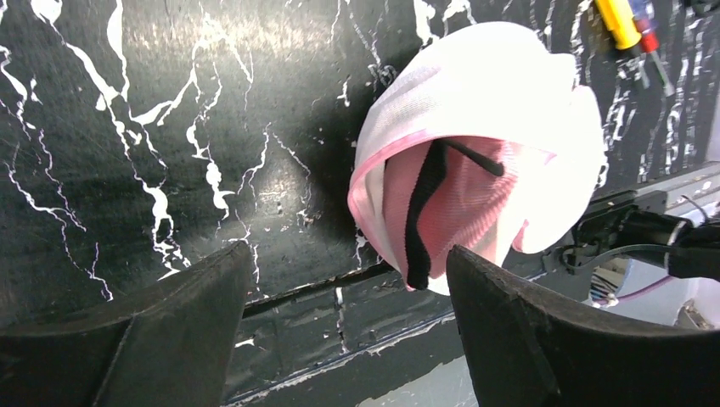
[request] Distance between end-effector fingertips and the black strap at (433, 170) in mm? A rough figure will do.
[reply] 66 millimetres
